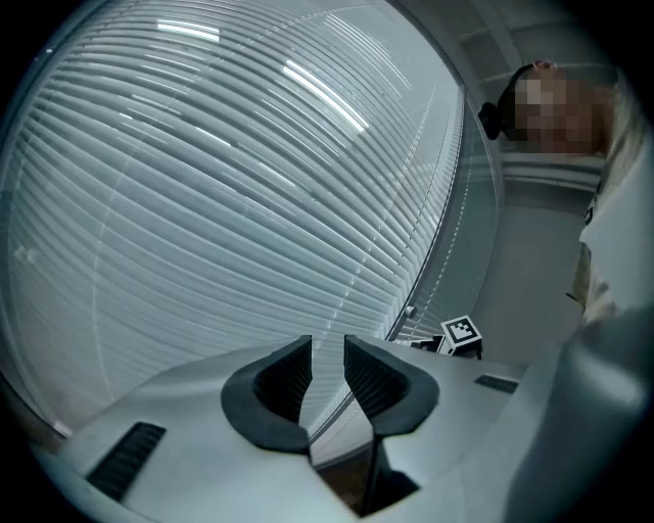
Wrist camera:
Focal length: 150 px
Input: Distance of the surface at x=404, y=196 from camera < 50 centimetres?
Output: yes
Input: Find which of the surface at x=255, y=235 and the surface at x=342, y=367 lies farther from the camera.
Output: surface at x=342, y=367
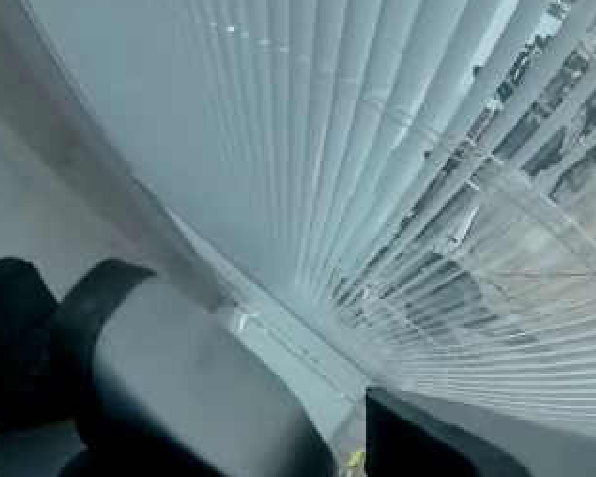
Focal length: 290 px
Input: Distance of the surface at x=343, y=23 from camera < 40 centimetres?
Output: yes
Input: Find which of the surface at x=359, y=23 and the surface at x=434, y=169 lies farther from the camera.
Output: surface at x=434, y=169
